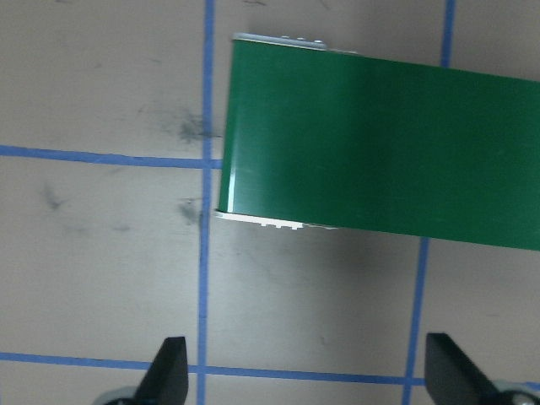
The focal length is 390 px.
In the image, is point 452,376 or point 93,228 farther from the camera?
point 93,228

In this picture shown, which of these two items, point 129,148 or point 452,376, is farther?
point 129,148

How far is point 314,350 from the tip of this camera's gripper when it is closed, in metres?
0.312

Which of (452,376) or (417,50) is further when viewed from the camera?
(417,50)

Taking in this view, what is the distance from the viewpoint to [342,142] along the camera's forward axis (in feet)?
1.140

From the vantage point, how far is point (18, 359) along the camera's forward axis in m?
0.449

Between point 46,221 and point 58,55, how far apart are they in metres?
0.176

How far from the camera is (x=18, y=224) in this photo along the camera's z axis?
1.398ft

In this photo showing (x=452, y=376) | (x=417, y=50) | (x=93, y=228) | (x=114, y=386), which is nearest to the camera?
(x=452, y=376)

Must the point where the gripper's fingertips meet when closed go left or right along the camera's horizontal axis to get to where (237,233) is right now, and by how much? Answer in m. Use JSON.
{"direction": "left", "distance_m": 0.052}

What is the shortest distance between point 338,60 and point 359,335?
299 millimetres

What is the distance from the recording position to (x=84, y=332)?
1.458ft

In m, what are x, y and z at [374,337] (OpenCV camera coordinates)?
(0.115, 0.156, 0.447)

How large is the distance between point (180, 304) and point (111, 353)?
0.333 ft

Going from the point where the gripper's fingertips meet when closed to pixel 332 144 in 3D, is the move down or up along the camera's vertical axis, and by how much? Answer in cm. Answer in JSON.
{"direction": "up", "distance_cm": 10.9}

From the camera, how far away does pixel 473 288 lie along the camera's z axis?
440 millimetres

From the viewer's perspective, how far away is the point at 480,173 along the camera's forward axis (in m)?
0.353

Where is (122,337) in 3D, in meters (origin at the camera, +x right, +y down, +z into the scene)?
(-0.172, 0.156, 0.446)

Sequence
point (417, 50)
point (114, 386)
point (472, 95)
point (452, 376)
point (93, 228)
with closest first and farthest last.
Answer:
point (452, 376)
point (472, 95)
point (417, 50)
point (93, 228)
point (114, 386)

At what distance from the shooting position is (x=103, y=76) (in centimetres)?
40.4

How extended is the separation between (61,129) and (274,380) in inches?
14.41

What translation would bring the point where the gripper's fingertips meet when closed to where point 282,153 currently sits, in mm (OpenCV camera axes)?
(-4, -101, 188)

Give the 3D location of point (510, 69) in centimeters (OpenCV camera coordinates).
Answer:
(24.5, -13.7, 40.3)

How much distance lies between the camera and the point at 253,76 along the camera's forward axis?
337mm

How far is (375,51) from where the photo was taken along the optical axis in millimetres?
400

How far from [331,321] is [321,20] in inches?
12.78

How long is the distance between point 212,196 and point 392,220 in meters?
0.189
